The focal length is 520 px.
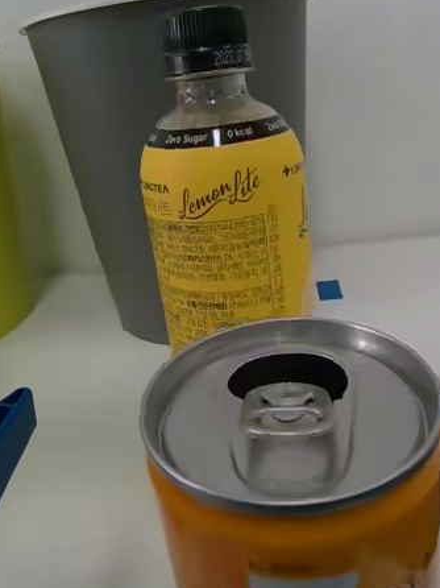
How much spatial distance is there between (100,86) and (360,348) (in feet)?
0.84

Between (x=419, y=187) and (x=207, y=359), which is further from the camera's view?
(x=419, y=187)

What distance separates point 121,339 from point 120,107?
7.05 inches

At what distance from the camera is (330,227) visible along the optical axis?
1.745ft

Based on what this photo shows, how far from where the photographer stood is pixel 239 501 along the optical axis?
7.2 centimetres

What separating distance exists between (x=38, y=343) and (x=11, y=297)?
54 millimetres

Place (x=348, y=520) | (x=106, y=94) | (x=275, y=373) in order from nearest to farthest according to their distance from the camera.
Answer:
(x=348, y=520)
(x=275, y=373)
(x=106, y=94)

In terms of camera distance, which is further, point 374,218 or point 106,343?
point 374,218

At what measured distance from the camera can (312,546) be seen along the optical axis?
0.235 feet

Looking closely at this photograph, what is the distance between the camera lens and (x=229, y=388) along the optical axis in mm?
101

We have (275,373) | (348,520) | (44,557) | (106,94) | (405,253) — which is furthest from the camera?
(405,253)

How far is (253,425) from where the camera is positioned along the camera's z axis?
0.09 meters

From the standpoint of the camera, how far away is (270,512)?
71 millimetres

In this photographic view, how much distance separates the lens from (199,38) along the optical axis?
6.56 inches

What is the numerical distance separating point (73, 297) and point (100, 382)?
0.16m

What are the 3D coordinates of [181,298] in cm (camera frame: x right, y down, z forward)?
(-1.5, 0.1, 19.6)

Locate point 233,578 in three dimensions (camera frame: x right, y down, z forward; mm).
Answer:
(2, 41, 78)

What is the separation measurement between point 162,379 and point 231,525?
3.4 cm

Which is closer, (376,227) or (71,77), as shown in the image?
(71,77)

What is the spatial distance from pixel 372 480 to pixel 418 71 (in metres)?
0.48

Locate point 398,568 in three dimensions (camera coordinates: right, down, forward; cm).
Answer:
(2.6, 4.0, 7.8)

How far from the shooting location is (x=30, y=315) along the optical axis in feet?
1.53

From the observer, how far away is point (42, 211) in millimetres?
524
